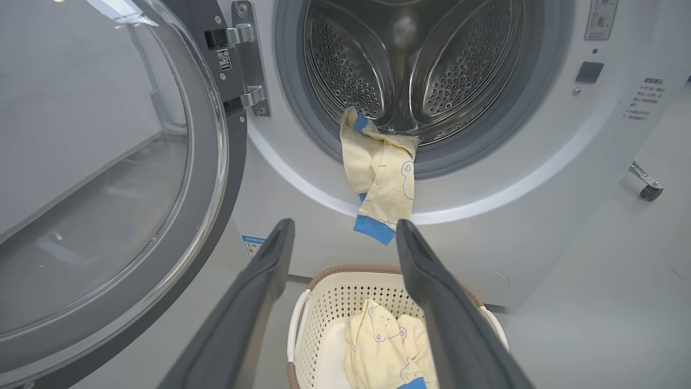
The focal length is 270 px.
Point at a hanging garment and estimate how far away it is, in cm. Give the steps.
Position in the image: (380, 173)
Edge pixels: (345, 173), (414, 180)
Apparent size = sqrt((414 - 345)^2 + (180 - 173)^2) = 69 px
Real size: about 10.0 cm
Distance = focal length * real size / apparent size = 270 * 10.0 / 69 = 39.1 cm
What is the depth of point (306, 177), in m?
0.427
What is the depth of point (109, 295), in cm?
20.8
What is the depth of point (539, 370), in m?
0.458
